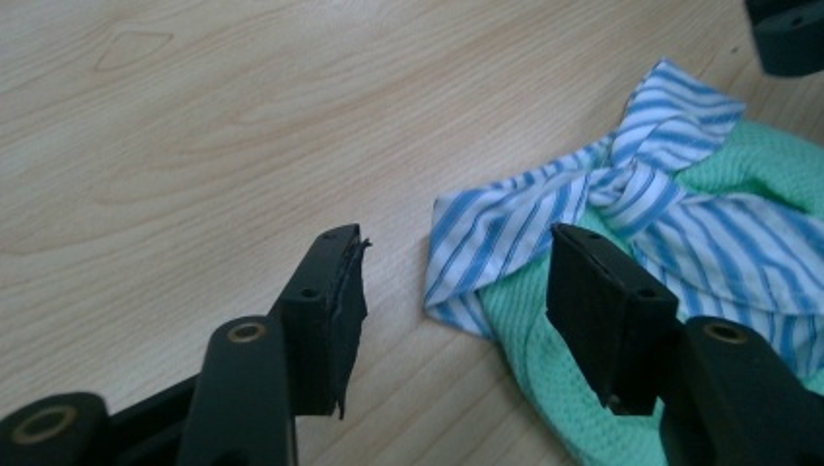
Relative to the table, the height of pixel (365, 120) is 0 cm.
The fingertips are 3 cm off the table.
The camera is 14 cm above the table.
